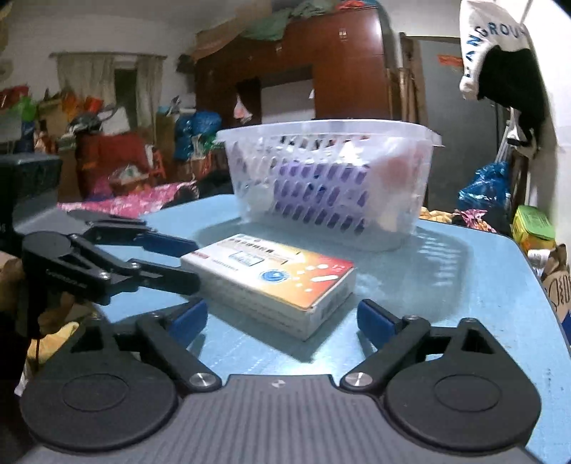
Please estimate how far the spot at pixel (56, 220) lies from the basket @ (328, 186). Measure in cm.
=> Measured in 3D, the distance from the spot at pixel (56, 220) to the basket @ (328, 186) is 27 cm.
farther from camera: the basket @ (328, 186) or the wardrobe @ (320, 68)?
=> Of the basket @ (328, 186) and the wardrobe @ (320, 68), the one sitting further away is the wardrobe.
Now determine: the spot at pixel (244, 69) or the spot at pixel (450, 151), which is farther from the camera?
=> As for the spot at pixel (244, 69) and the spot at pixel (450, 151), the farther away is the spot at pixel (244, 69).
distance from the wardrobe @ (320, 68) to the spot at pixel (288, 260) (cm)?
=> The Euclidean distance from the wardrobe @ (320, 68) to the spot at pixel (288, 260) measures 276 cm.
Verify: the spot at pixel (56, 220) has smaller depth from the camera than the spot at pixel (213, 98).
=> Yes.
